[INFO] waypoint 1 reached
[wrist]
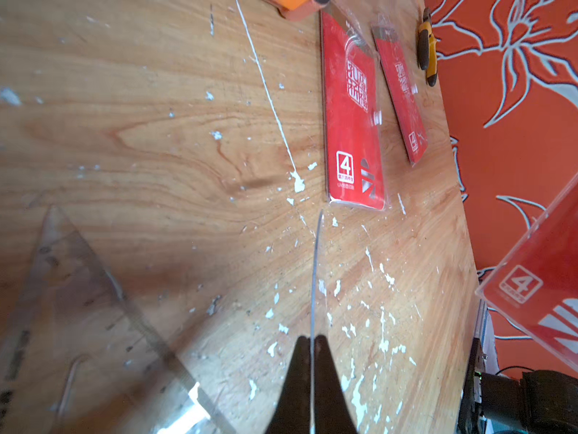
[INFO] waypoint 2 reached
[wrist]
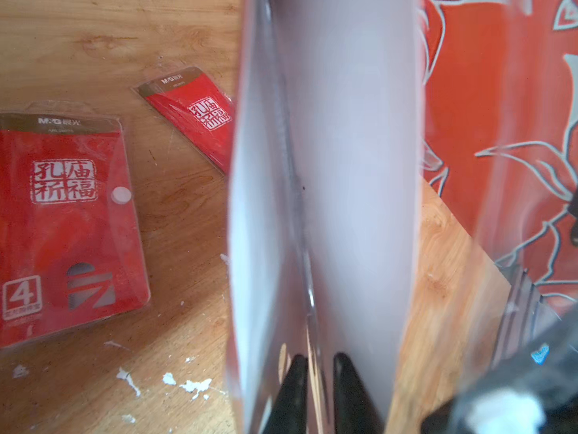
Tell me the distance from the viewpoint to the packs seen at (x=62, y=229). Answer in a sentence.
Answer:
In camera coordinates, the packs seen at (x=62, y=229) have a depth of 8 inches.
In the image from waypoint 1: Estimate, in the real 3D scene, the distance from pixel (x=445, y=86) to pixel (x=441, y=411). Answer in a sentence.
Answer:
A string stretched from pixel (x=445, y=86) to pixel (x=441, y=411) would measure 25 inches.
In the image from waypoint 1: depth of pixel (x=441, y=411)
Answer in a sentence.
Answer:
From the lens, pixel (x=441, y=411) is about 11 inches away.
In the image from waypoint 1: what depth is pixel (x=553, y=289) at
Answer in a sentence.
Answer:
Judging by eye, pixel (x=553, y=289) is 6 inches from the camera.
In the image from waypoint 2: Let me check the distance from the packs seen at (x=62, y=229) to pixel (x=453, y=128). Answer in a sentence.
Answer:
The distance of the packs seen at (x=62, y=229) from pixel (x=453, y=128) is about 22 inches.
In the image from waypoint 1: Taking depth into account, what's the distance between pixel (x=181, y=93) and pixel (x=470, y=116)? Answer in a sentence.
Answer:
The estimated distance from pixel (x=470, y=116) to pixel (x=181, y=93) is 27 inches.
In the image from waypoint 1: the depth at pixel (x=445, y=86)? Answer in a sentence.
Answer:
Judging by eye, pixel (x=445, y=86) is 23 inches from the camera.
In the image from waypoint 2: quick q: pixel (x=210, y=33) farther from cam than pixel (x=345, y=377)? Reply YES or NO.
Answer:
YES
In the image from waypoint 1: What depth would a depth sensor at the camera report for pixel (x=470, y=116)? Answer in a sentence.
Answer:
Judging by eye, pixel (x=470, y=116) is 22 inches from the camera.
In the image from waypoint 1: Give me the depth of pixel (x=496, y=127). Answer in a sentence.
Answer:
From where the picture was taken, pixel (x=496, y=127) is about 20 inches away.
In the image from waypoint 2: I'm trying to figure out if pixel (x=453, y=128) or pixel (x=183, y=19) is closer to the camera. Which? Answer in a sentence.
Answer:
Of the two, pixel (x=453, y=128) and pixel (x=183, y=19), the one nearest the camera is pixel (x=183, y=19).
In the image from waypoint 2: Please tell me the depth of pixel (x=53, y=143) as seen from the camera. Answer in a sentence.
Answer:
In camera coordinates, pixel (x=53, y=143) has a depth of 9 inches.
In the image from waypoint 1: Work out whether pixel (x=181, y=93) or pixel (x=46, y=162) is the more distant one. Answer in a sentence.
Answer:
Out of pixel (x=181, y=93) and pixel (x=46, y=162), the one further from the camera is pixel (x=181, y=93).
